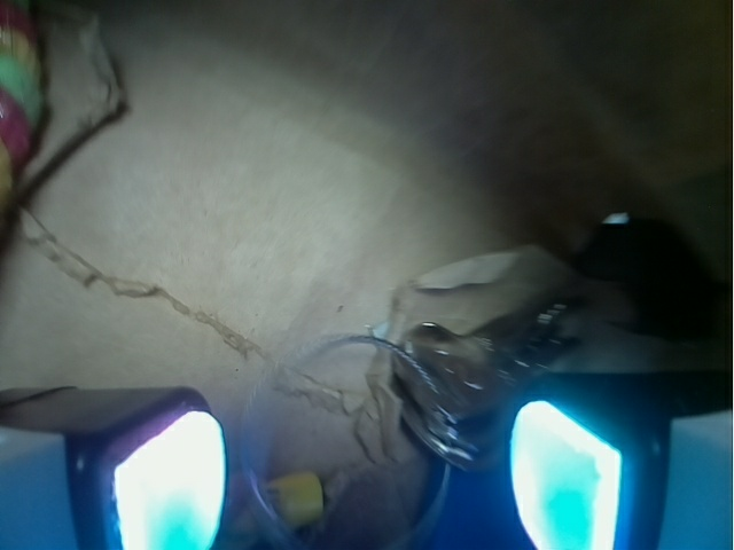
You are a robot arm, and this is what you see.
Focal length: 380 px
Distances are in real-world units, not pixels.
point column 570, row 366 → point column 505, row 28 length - 9.1 centimetres
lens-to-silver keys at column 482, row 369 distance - 9.8 centimetres
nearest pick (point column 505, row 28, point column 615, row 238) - Point column 505, row 28
